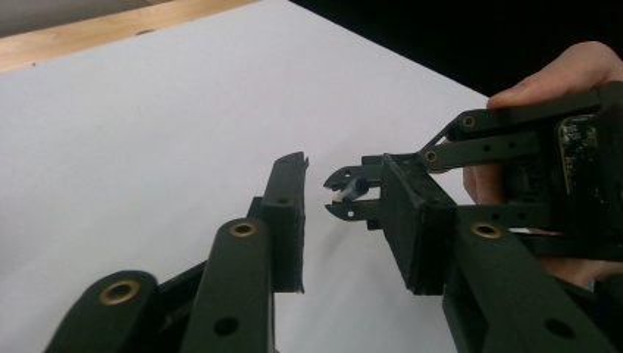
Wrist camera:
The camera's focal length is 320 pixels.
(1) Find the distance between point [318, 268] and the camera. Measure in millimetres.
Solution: 236 mm
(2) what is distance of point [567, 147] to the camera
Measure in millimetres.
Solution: 139 mm
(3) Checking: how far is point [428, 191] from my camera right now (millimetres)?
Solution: 81 mm
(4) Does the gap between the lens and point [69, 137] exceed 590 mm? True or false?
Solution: False
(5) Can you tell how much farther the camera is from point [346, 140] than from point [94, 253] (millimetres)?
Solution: 134 mm
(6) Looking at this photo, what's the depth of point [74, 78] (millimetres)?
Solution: 316 mm
